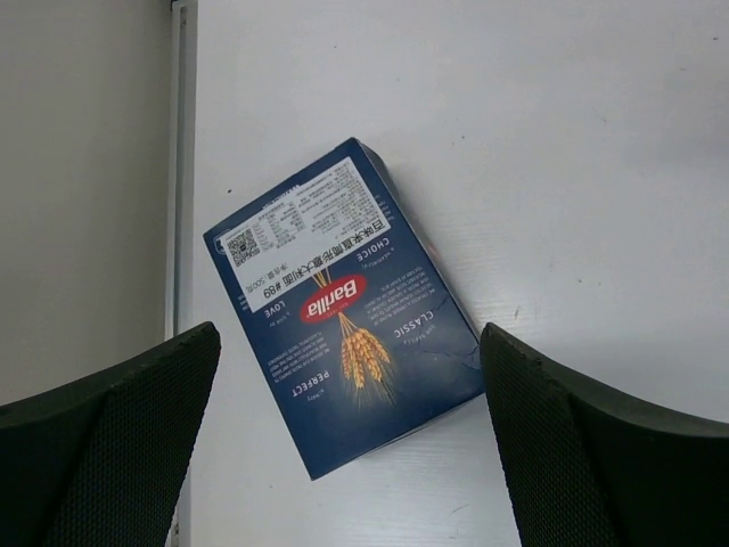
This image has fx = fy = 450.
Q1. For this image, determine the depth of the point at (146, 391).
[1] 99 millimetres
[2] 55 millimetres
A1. [1]

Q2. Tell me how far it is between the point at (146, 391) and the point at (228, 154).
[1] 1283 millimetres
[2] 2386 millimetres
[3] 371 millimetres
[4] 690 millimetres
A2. [3]

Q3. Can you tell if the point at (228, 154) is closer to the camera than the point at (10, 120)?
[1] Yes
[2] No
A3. [2]

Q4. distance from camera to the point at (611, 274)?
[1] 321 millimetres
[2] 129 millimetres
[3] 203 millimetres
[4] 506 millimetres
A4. [1]

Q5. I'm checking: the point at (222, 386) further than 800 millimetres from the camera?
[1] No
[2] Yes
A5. [1]

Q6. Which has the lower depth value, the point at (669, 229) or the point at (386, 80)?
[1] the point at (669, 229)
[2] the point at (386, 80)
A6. [1]

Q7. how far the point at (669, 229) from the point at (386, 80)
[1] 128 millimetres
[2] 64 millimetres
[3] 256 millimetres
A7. [3]

